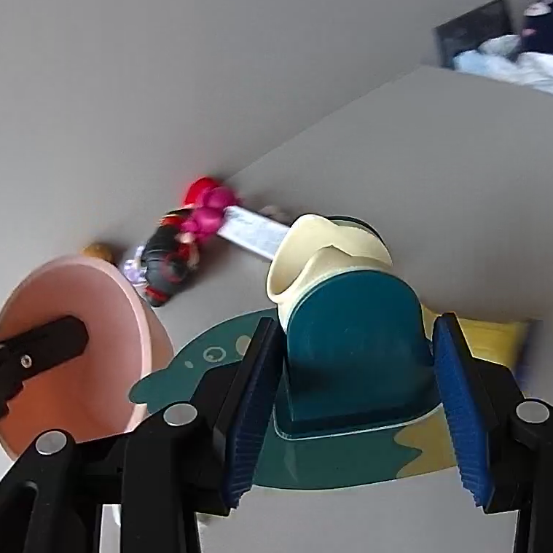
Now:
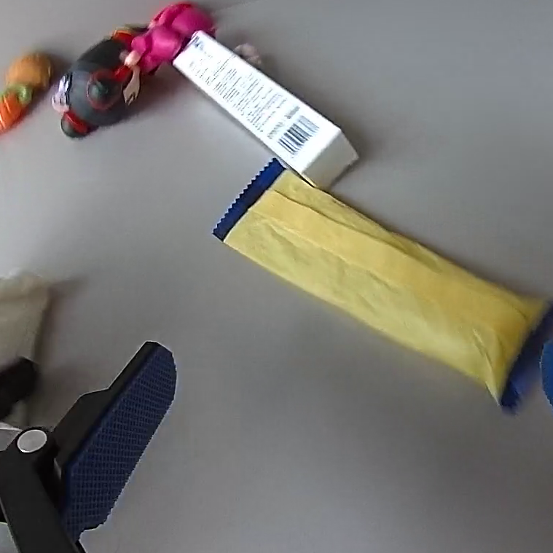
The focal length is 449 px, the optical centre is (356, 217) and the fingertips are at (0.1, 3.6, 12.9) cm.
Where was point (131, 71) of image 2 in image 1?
[190, 248]
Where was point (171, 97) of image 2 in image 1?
[226, 259]
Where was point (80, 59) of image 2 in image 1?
[145, 247]
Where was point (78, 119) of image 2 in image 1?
[159, 292]
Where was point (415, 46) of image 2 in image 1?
[393, 165]
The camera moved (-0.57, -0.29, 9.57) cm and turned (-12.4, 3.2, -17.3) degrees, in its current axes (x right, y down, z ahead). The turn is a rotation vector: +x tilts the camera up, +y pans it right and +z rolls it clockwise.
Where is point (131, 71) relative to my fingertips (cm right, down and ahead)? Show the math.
Same point in image 1: (190, 248)
Lens distortion: too large to triangulate
Depth: about 24.7 cm
Right of the camera: about -14.2 cm
Down from the camera: about -9.2 cm
Offset = (right, down, depth) - fingertips = (-14.2, -9.2, 24.7) - (0.1, 3.6, 12.9) = (-14.3, -12.8, 11.8) cm
Would closing now pinch that exact spot? no
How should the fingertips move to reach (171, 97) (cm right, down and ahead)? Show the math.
Same point in image 1: (226, 259)
Lens distortion: too large to triangulate
Depth: about 28.4 cm
Right of the camera: about -12.8 cm
Down from the camera: about -8.3 cm
Offset = (right, down, depth) - fingertips = (-12.8, -8.3, 28.4) - (0.1, 3.6, 12.9) = (-12.9, -11.9, 15.5) cm
Would closing now pinch that exact spot? no
